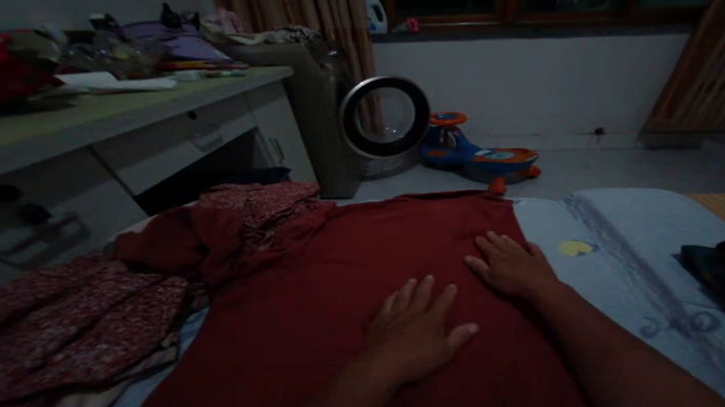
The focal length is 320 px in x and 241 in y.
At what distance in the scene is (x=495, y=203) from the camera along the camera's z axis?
1.897ft

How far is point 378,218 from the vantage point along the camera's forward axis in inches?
22.85

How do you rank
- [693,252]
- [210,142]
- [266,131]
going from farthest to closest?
[266,131], [210,142], [693,252]

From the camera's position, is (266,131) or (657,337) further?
(266,131)

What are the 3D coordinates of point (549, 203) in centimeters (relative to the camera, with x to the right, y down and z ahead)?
(37.1, -0.2, 58.4)

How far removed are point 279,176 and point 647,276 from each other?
847 millimetres

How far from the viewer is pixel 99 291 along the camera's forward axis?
0.389 metres

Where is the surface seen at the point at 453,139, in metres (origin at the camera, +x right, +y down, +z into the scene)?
(0.526, -0.491, 1.805)

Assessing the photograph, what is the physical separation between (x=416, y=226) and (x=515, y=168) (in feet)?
4.110

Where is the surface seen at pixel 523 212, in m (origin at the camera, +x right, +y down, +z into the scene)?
(0.313, 0.021, 0.577)

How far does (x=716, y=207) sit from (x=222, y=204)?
86.9 cm

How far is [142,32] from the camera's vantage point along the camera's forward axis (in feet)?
3.305

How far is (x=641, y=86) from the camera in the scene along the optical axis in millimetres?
1703

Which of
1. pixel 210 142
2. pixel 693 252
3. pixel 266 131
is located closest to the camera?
pixel 693 252

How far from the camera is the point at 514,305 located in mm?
366

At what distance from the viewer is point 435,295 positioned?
0.387m

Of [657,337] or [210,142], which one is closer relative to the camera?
[657,337]

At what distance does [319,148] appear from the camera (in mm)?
1493

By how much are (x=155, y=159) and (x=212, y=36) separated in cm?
99.2

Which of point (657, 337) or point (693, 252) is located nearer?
point (657, 337)

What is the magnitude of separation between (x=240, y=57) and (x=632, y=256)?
56.76 inches

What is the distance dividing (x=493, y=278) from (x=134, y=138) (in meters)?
0.644

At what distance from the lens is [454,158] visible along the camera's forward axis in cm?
189.3
